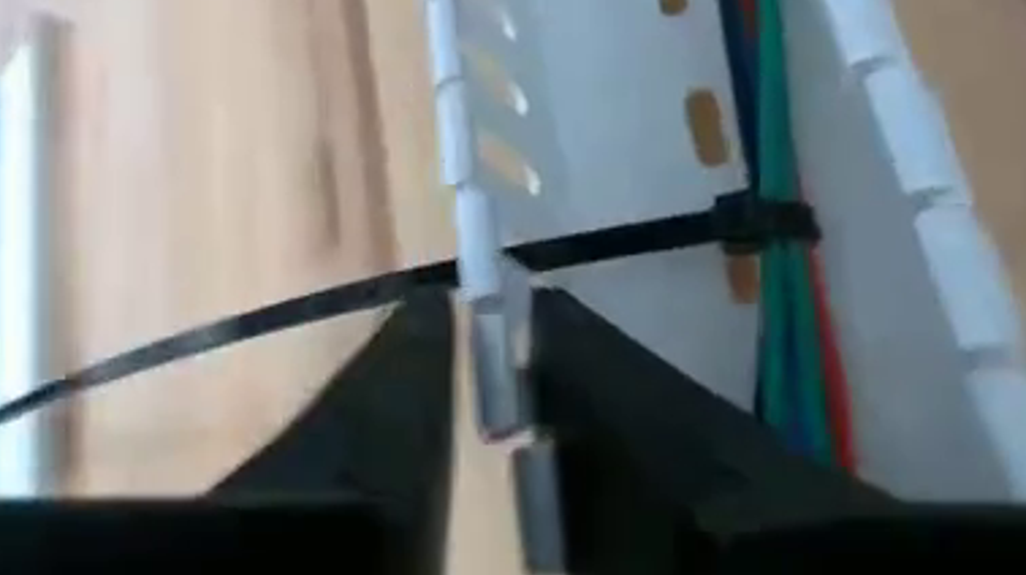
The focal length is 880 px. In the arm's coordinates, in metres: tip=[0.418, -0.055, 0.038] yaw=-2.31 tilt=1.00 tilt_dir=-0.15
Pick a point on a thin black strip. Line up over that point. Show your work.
Thin black strip: at (688, 229)
Spot straight below the gripper: (499, 335)
Offset right in the image ≈ 0.014 m
Offset up in the image ≈ 0.019 m
Image right, in the arm's axes = (cos(yaw), sin(yaw)) = (cos(-2.31), sin(-2.31)) = (-0.674, -0.739)
Image up, in the arm's axes = (-sin(yaw), cos(yaw)) = (0.739, -0.674)
Move = offset right × image right + offset up × image up = 0.014 × (-0.674, -0.739) + 0.019 × (0.739, -0.674) = (0.005, -0.023) m
New position = tip + move = (0.418, -0.055) + (0.005, -0.023) = (0.423, -0.078) m
Distance to move = √(0.005² + (-0.023)²) = 0.024 m
Lined up already (within 0.02 m)? 0.024 ≥ 0.02, so no
